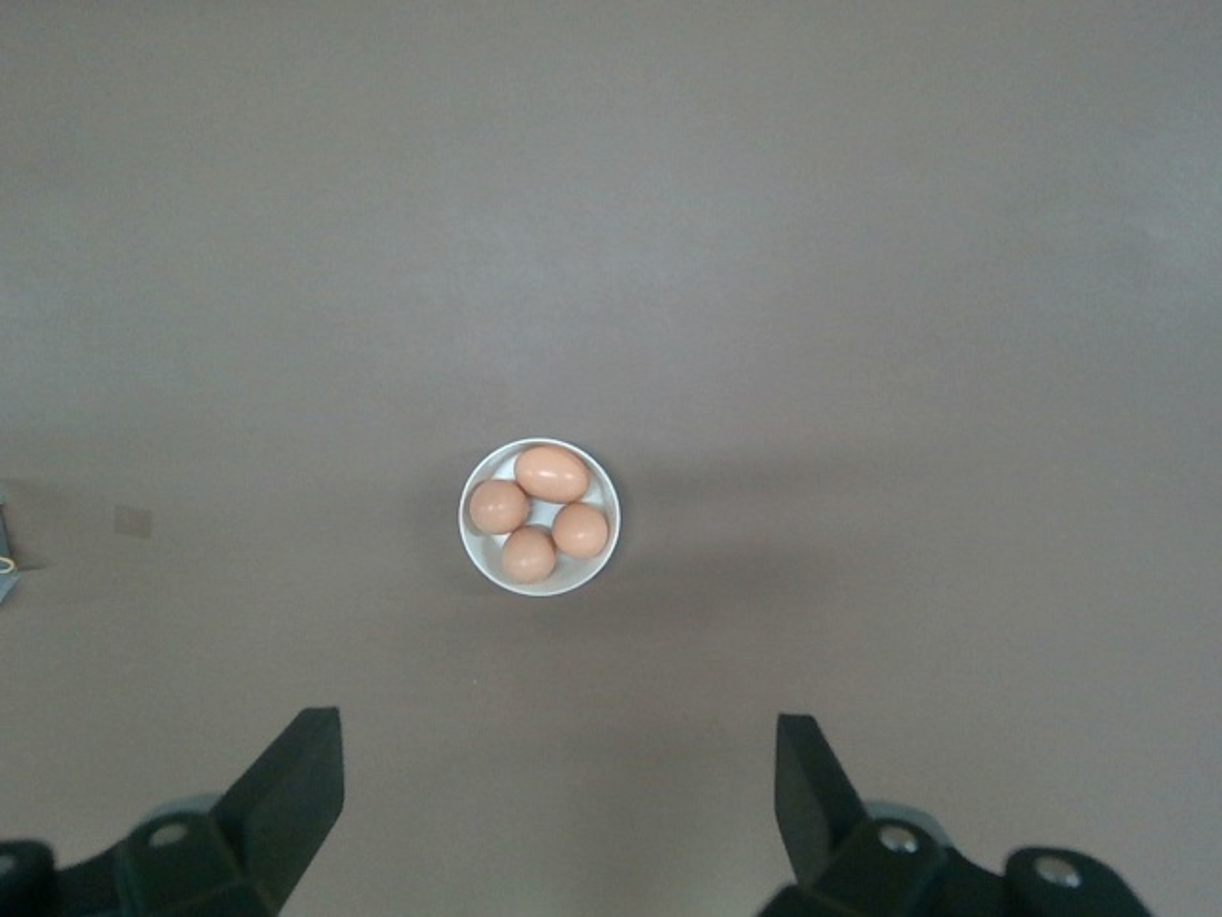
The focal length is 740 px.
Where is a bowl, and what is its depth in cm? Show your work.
Position in the image: (575, 572)
Opposite edges: (459, 516), (619, 516)
Span in pixels = 619 − 459 = 160 px
Physical span ≈ 12.1 cm
Distance = focal length × physical span / span in pixels = 740 × 12.1 / 160 = 56.0 cm
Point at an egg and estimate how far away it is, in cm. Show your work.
Position in the image: (548, 472)
Opposite edges: (516, 461), (588, 486)
Span in pixels = √((588 − 516)² + (486 − 461)²) = 76 px
Physical span ≈ 5.7 cm
Distance = focal length × physical span / span in pixels = 740 × 5.7 / 76 = 55.5 cm
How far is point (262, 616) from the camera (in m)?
0.602
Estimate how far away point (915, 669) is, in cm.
61.9
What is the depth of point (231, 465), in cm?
58.5
